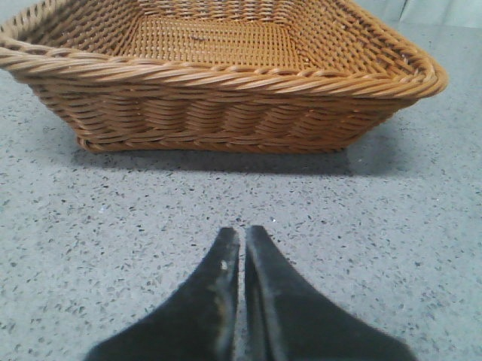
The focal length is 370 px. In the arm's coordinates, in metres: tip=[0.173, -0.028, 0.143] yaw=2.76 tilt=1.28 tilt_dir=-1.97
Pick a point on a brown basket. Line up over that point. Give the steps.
Brown basket: pixel (248, 75)
Spot straight below the gripper: (227, 335)
Error right in the picture ≈ 0.000 m
Error up in the picture ≈ 0.091 m
Picture right, in the arm's axes = (cos(yaw), sin(yaw)) = (cos(2.76), sin(2.76)) = (-0.928, 0.372)
Picture up, in the arm's axes = (-sin(yaw), cos(yaw)) = (-0.372, -0.928)
Move = error right × picture right + error up × picture up = 0.000 × (-0.928, 0.372) + 0.091 × (-0.372, -0.928) = (-0.034, -0.084) m
Target = tip + move = (0.173, -0.028) + (-0.034, -0.084) = (0.139, -0.112) m
Length of the move = √((-0.034)² + (-0.084)²) = 0.091 m
Lined up before the move (within 0.02 m)? 0.091 ≥ 0.02, so no
